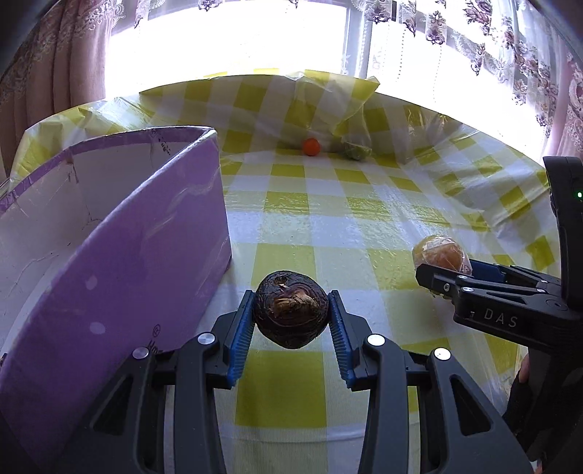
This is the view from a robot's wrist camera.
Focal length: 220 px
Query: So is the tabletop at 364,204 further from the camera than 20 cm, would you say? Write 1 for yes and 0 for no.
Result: 1
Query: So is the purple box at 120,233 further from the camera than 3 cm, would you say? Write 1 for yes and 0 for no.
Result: 1
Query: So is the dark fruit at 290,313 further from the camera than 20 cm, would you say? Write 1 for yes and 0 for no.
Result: 0
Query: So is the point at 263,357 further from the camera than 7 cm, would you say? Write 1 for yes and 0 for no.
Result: 1
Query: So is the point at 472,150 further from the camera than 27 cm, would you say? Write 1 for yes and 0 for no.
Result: 1
